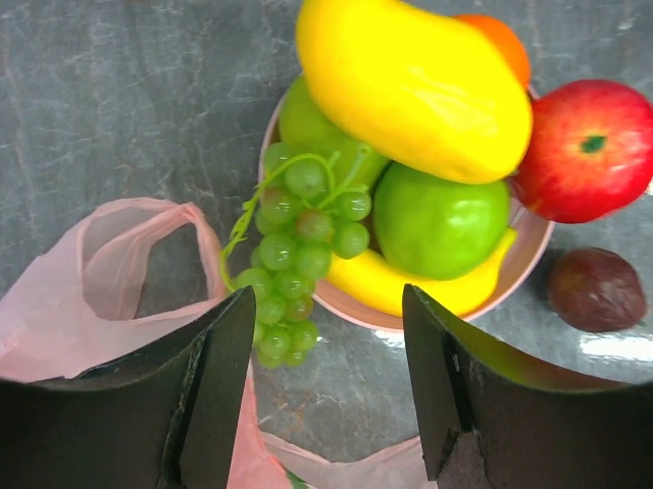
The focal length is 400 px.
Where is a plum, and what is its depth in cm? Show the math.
Location: (597, 295)
Edge pixels: (597, 248), (597, 332)
Size in pixels = 332 - 248 = 84 px
Physical size: about 5.6 cm
Distance from the camera = focal length * physical size / size in pixels = 400 * 5.6 / 84 = 26.7 cm
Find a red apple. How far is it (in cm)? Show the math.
Location: (586, 167)
Edge pixels: (582, 79), (582, 222)
Size in pixels = 222 - 79 = 143 px
Physical size: about 7.5 cm
Distance from the camera = focal length * physical size / size in pixels = 400 * 7.5 / 143 = 21.0 cm
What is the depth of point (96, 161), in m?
0.27
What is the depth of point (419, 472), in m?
0.30
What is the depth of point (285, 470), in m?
0.23
